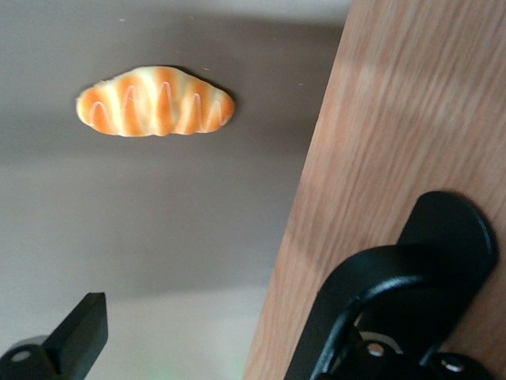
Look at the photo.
Q1. Which way in the onboard image, up or down, gets the tool pointing at the handle at pixel (454, 226)?
A1. up

Q2. Should the TCP slide left or right to align with the handle at pixel (454, 226)?
A2. right

Q3. How far into the scene is the handle at pixel (454, 226), counting from the camera, in millimeters? A rough figure will do. Leave out the unit.
A3. 108

